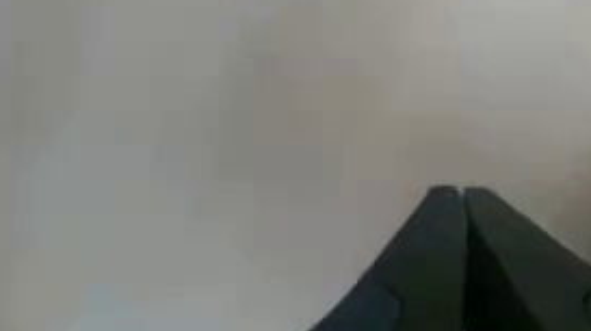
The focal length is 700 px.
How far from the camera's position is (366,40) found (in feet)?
0.413

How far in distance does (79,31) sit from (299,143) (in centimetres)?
4.3

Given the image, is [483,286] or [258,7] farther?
[258,7]

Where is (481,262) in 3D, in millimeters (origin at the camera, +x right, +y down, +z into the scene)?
(23, 12, 86)

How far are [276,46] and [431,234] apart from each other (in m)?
0.054

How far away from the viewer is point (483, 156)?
129 millimetres

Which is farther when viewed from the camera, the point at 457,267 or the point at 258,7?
the point at 258,7

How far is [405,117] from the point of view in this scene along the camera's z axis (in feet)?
0.421

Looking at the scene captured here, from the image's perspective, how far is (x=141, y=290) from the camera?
0.448 feet

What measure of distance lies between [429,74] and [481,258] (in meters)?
0.050

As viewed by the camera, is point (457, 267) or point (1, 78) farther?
point (1, 78)

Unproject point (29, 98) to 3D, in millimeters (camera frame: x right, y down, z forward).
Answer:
(-46, -12, 130)

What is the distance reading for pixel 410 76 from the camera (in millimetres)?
127

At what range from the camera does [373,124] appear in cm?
12.9

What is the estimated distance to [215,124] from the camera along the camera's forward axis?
0.130 m

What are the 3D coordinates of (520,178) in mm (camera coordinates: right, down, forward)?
(43, 2, 130)

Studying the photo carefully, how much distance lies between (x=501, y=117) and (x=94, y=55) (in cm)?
7.4

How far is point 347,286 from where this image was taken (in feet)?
0.445

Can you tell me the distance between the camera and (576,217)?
0.131 meters

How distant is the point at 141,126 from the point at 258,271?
3.4 cm

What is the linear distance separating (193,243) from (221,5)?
44 mm
